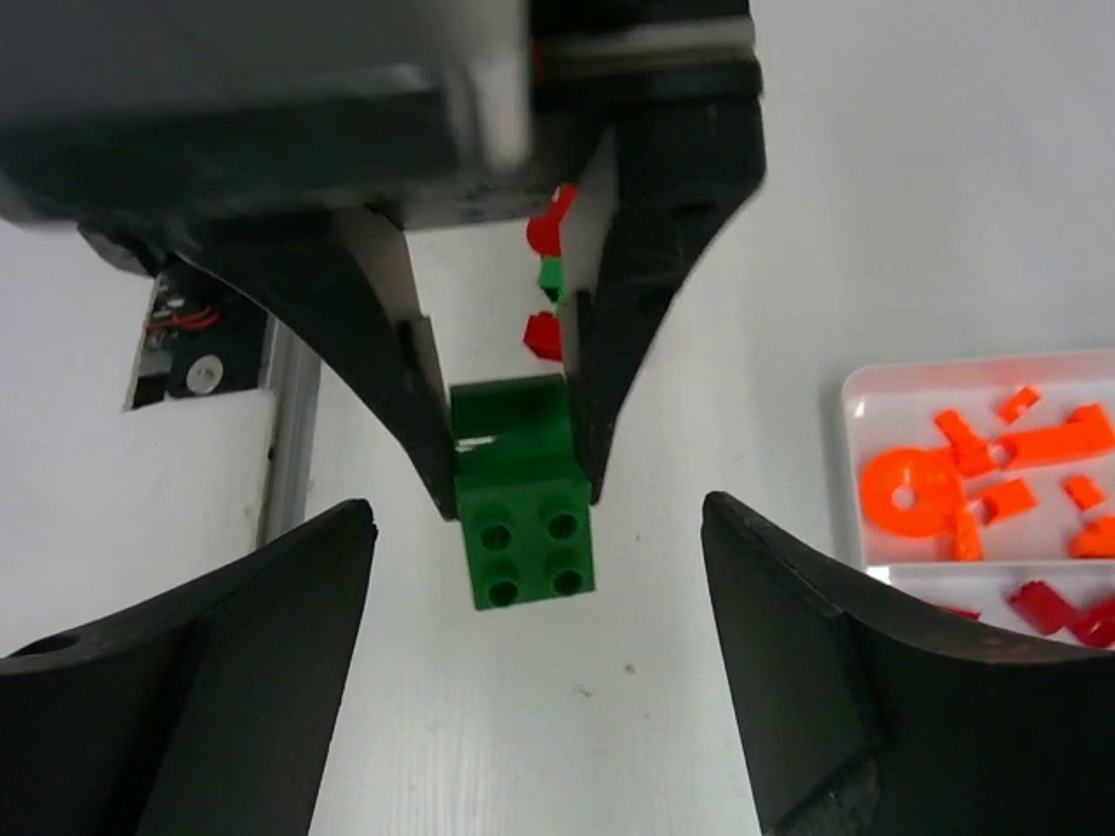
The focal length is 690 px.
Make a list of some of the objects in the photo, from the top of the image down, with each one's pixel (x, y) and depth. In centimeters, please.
orange toy brick: [1027, 397], 35.0 cm
white plastic tray: [884, 408], 37.9 cm
orange toy brick: [1087, 432], 33.5 cm
orange toy brick: [971, 453], 35.2 cm
orange plastic ring: [936, 488], 34.4 cm
orange toy brick: [1086, 495], 33.3 cm
orange toy brick: [1014, 497], 33.3 cm
orange toy brick: [966, 542], 32.2 cm
red toy brick: [1037, 603], 31.5 cm

